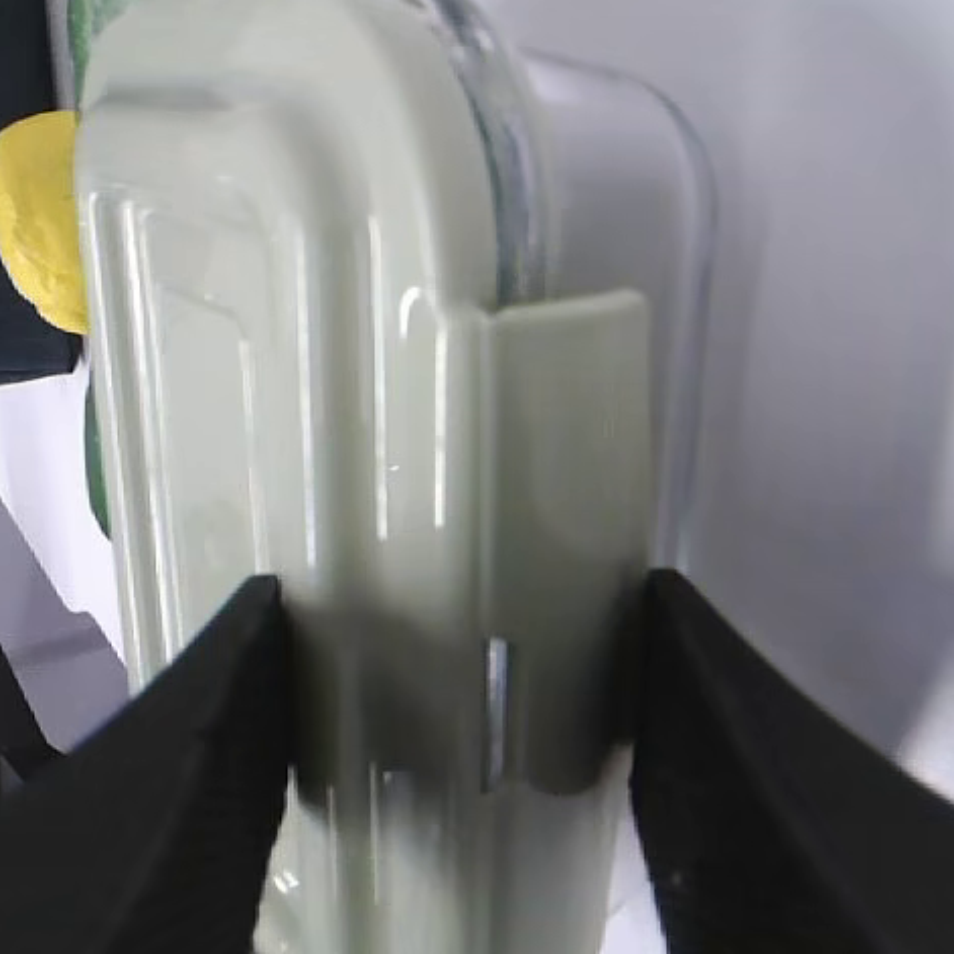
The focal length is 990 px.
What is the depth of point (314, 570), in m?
0.105
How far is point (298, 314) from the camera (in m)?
0.098
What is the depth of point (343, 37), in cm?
9.4
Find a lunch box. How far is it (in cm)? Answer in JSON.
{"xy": [343, 385], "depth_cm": 9.8}
